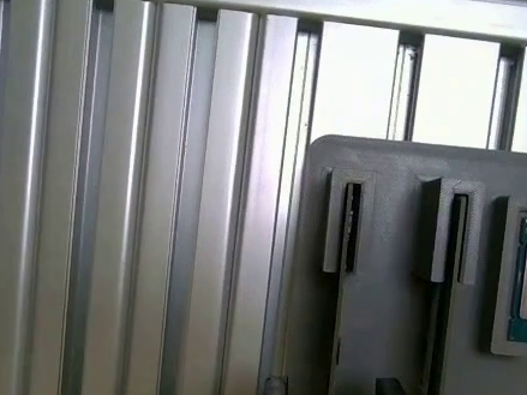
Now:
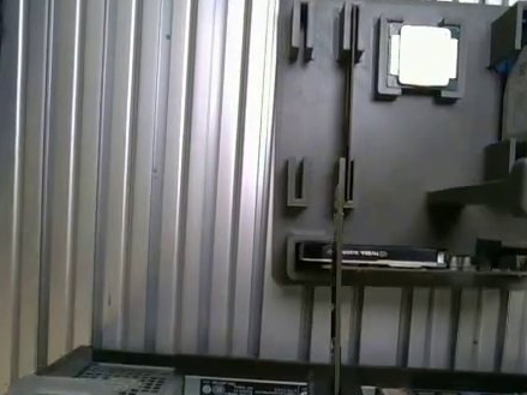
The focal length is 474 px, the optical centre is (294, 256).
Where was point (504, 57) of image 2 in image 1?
out of view
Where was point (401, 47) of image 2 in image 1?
out of view
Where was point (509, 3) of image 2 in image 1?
out of view
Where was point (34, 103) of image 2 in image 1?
out of view
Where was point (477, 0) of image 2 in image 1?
out of view
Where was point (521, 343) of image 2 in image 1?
out of view
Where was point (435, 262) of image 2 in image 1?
out of view
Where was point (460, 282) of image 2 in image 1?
out of view
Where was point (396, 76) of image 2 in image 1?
out of view
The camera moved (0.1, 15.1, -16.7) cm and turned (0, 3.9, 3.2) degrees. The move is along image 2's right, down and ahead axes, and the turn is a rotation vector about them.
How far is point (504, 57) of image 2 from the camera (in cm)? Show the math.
Match in image 1: out of view, so can't triangulate
Depth by eye ~ 33.8 cm
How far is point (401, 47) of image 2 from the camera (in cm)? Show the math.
Match in image 1: out of view, so can't triangulate
Depth by eye ~ 33.9 cm
